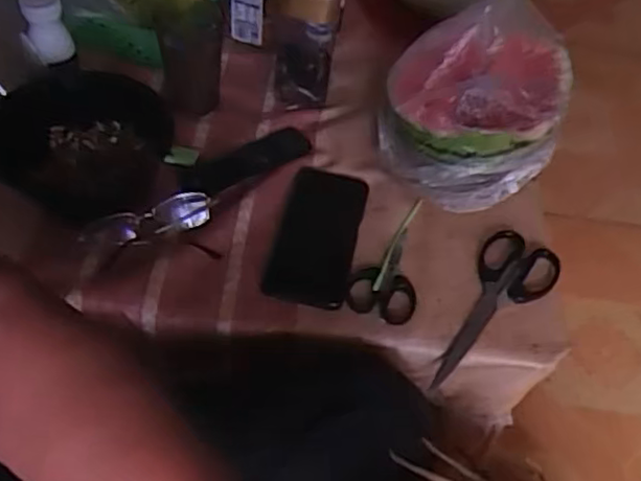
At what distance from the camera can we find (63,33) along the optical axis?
0.719 metres

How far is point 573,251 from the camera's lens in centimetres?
122.2

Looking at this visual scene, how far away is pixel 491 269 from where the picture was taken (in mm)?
654

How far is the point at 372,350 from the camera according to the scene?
59.2 cm

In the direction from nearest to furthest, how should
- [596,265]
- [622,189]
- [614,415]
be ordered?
[614,415] < [596,265] < [622,189]

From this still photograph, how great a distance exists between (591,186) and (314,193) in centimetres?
82.9

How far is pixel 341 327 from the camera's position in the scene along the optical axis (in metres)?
0.605

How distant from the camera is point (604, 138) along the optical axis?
4.684ft

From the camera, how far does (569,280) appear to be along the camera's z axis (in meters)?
1.175

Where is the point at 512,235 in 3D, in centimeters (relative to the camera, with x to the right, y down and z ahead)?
(19.2, -0.5, 67.9)

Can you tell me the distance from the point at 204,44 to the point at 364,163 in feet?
0.699

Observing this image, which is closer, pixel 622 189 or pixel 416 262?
pixel 416 262

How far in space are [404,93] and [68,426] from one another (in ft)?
1.461

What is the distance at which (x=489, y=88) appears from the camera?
1.967 ft

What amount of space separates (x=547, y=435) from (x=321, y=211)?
62.3 cm

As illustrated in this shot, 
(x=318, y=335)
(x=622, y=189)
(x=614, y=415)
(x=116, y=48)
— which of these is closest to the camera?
(x=318, y=335)

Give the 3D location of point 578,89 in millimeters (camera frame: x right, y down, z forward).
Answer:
(558, -326, 1471)

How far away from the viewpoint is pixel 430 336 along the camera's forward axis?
606mm

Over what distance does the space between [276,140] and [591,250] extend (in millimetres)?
751

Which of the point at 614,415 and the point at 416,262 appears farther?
the point at 614,415

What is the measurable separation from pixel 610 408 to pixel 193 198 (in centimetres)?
76.7

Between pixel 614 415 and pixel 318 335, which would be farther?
pixel 614 415

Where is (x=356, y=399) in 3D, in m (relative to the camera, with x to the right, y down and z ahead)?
(0.027, 0.123, 0.523)
